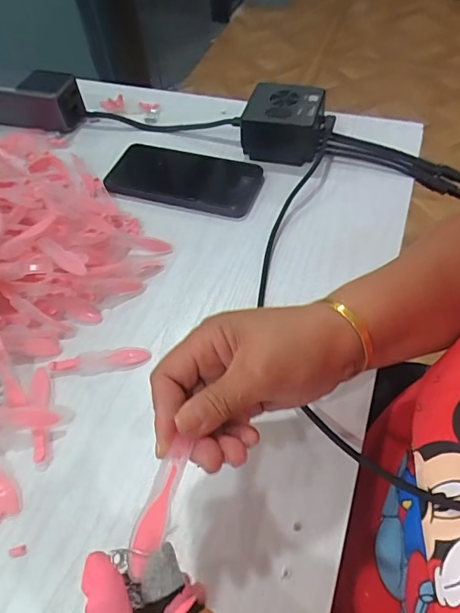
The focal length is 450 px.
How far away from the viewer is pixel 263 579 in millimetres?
266

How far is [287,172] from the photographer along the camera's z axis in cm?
48.4

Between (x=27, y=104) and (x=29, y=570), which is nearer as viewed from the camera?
(x=29, y=570)

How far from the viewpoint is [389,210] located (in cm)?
43.6

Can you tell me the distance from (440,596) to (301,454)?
0.113 metres

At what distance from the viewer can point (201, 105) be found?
1.888ft

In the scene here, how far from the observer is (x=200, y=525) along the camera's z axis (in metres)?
0.286

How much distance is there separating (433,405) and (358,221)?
21.4 centimetres

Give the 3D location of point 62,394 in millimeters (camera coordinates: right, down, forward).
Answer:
(-129, 68, 349)

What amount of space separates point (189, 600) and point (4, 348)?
247mm

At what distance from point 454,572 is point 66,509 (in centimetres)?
22.9

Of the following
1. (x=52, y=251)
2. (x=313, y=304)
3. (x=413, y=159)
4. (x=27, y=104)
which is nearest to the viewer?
(x=313, y=304)

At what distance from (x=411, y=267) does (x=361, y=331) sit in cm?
7.6

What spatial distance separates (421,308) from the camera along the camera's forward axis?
0.269 m

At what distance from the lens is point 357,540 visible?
1.063ft

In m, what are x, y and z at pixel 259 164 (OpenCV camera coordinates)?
(0.031, -0.152, 0.485)

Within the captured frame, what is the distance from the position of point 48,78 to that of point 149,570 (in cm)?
57.4

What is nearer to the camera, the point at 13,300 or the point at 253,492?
the point at 253,492

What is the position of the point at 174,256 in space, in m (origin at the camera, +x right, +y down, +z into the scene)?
(-0.052, -0.047, 0.424)

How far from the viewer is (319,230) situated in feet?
1.403

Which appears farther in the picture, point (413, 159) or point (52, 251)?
point (413, 159)

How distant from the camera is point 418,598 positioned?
255 millimetres

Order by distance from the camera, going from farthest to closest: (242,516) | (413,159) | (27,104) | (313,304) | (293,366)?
(27,104), (413,159), (242,516), (313,304), (293,366)
